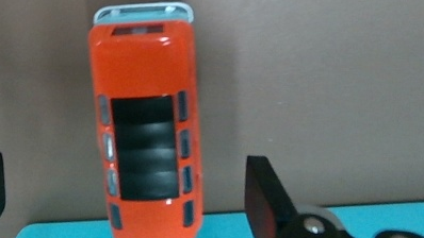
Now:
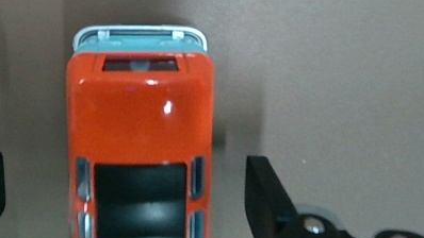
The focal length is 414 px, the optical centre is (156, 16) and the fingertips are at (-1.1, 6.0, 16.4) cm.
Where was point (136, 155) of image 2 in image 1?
[139, 91]
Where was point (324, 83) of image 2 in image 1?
[292, 41]
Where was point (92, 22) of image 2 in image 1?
[107, 3]
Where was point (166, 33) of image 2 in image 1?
[161, 8]
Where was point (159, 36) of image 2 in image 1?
[155, 11]
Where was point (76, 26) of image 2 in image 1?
[95, 7]
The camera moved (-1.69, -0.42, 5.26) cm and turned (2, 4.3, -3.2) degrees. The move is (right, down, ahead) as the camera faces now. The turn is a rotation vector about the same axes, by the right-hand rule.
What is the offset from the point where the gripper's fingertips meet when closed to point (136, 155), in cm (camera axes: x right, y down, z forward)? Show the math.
Same point in image 1: (139, 91)
Lens distortion: small
With the camera's turn undone = (139, 91) rotated by (-2, -4.3, 3.2) degrees = (103, 105)
Shift in y = 105 - 155 = -50 px
Pixels from centre = 105 - 16 = 89 px
Depth = (focal length · move down - pixels from centre · move ahead) / shift = (414 · (-0.42) - 89 · 5.26) / (-50) = (-173.88 - 468.14) / (-50) = -642.02 / (-50) = 12.8 cm
Right of the camera = (x - centre x) · depth / focal length = (136 - 156) · 12.8 / 414 = -0.6 cm
Down from the camera = (y - centre y) · depth / focal length = (155 - 16) · 12.8 / 414 = 4.3 cm
Offset = (right, down, depth) - fingertips = (-0.6, 4.3, 12.8) - (-1.1, 6.0, 16.4) = (0.5, -1.7, -3.6) cm
Is that point where the fingertips would close? no
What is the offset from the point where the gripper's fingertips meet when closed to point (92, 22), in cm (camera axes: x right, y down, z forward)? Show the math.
Same point in image 1: (107, 3)
Lens distortion: small
With the camera's turn undone = (107, 3) rotated by (-2, -4.3, 3.2) degrees = (76, 14)
Shift in x = 76 - 92 = -16 px
Pixels from centre = 76 - 156 = -80 px
Depth = (focal length · move right - pixels from centre · move ahead) / shift = (414 · (-1.69) - (-80) · 5.26) / (-16) = (-699.66 - (-420.8)) / (-16) = -278.86 / (-16) = 17.4 cm
Right of the camera = (x - centre x) · depth / focal length = (92 - 156) · 17.4 / 414 = -2.7 cm
Down from the camera = (y - centre y) · depth / focal length = (22 - 16) · 17.4 / 414 = 0.3 cm
Offset = (right, down, depth) - fingertips = (-2.7, 0.3, 17.4) - (-1.1, 6.0, 16.4) = (-1.6, -5.7, 1.0) cm
Is that point where the fingertips would close? no
